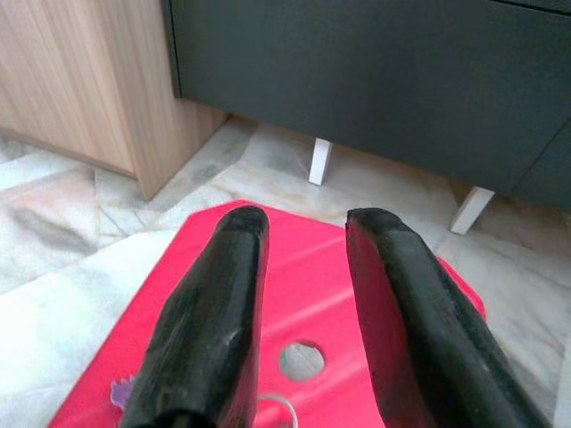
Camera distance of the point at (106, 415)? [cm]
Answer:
About 21.1 centimetres.
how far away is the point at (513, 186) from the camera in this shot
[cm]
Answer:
71.8 centimetres, roughly.
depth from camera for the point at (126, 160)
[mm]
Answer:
Looks like 842 millimetres.
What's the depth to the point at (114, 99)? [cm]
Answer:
Somewhere near 72.1 centimetres.
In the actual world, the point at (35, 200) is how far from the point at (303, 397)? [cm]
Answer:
Best guess: 93.7 centimetres.
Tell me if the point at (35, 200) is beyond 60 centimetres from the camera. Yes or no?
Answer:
Yes
